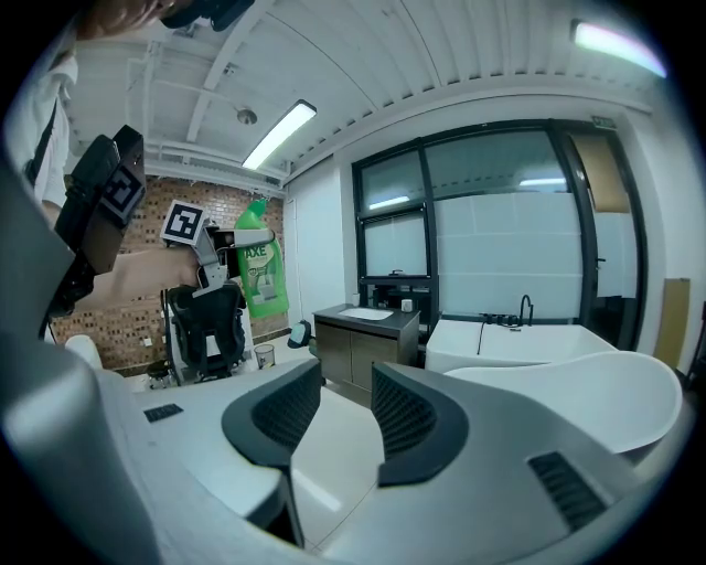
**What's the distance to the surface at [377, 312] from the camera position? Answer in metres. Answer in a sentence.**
Looking through the camera, the surface at [377, 312] is about 1.32 m away.

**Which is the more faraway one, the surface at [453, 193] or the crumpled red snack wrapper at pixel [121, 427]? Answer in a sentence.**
I can't find the crumpled red snack wrapper in this picture.

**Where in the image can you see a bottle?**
[259, 278]

